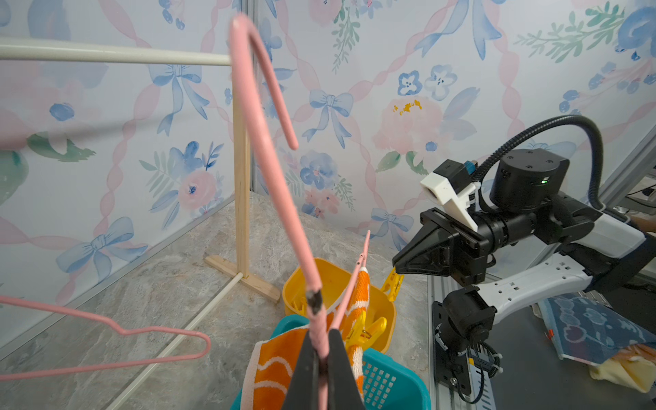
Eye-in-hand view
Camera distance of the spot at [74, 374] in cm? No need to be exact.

about 38 centimeters

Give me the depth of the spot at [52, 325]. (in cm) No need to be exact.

about 43 centimeters

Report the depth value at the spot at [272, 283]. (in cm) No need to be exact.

about 59 centimeters

